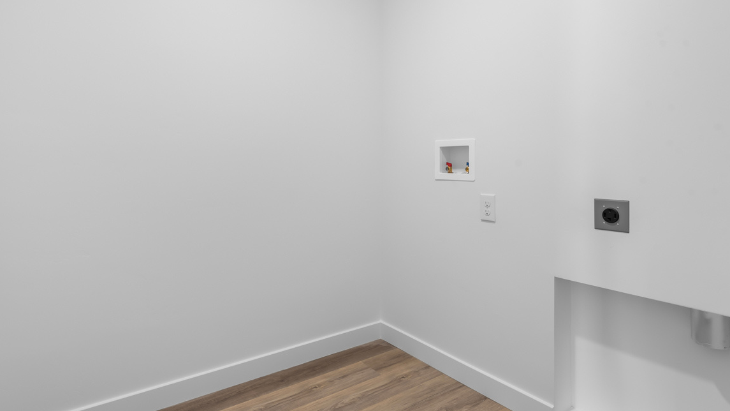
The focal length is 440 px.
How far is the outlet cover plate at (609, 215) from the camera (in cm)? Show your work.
Opposite edges: (594, 215), (628, 215)
Actual span: about 12.3 cm
Span in pixels = 628 - 594 = 34 px
Distance from the camera = focal length * actual span / span in pixels = 440 * 12.3 / 34 = 159.2 cm
